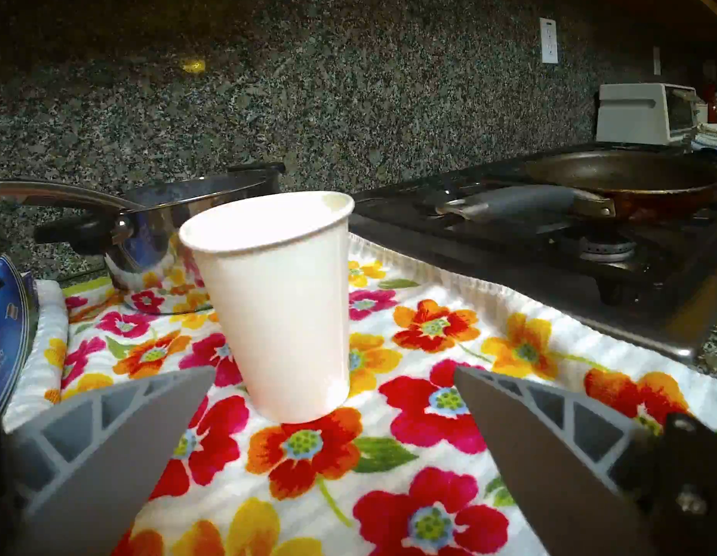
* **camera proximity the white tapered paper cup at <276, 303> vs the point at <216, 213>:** the white tapered paper cup at <276, 303>
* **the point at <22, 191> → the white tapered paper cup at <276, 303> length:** 19.5 cm
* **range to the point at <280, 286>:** 15.3 cm
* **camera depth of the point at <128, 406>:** 8.2 cm
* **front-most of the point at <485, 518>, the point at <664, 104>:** the point at <485, 518>
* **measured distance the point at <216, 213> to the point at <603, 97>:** 125.2 cm
